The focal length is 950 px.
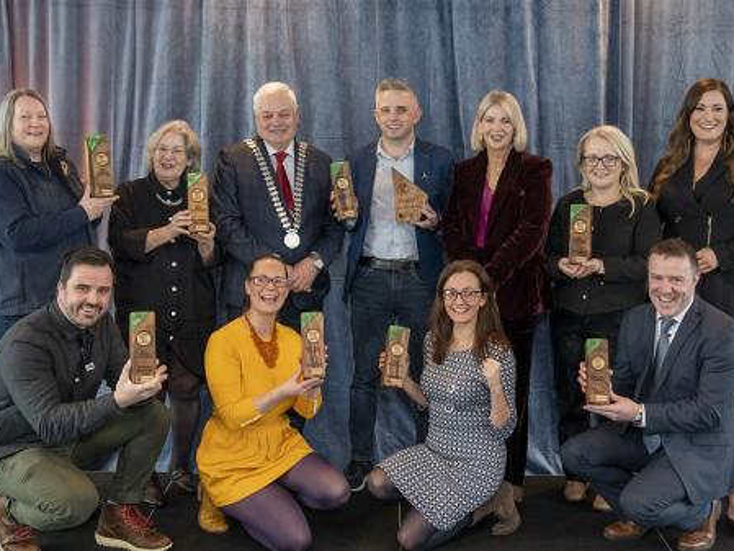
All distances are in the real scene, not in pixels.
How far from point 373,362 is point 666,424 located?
121cm

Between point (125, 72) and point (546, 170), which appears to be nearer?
point (546, 170)

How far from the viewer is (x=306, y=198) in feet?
12.5

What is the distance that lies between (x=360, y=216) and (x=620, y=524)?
1.53m

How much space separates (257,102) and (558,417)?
190cm

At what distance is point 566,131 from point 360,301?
1.38 meters

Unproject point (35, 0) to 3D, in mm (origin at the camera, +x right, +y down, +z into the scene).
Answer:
(-1530, -1266, 4401)

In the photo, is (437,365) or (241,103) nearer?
(437,365)

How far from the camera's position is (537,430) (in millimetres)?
4602

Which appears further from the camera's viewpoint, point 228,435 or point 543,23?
point 543,23

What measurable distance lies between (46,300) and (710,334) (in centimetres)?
243

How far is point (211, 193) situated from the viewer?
3.87 meters

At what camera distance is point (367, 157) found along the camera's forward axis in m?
3.83

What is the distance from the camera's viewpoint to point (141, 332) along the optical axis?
3.22 m

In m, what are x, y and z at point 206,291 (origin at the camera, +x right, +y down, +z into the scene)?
(-0.64, 0.07, 3.83)

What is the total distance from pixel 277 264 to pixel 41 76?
1842 mm

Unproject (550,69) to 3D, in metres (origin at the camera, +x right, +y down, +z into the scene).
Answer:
(0.85, -0.96, 4.43)

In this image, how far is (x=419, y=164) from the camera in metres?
3.80

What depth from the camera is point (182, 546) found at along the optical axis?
3.43 meters

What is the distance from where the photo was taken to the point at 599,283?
365cm

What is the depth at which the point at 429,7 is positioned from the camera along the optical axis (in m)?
4.44
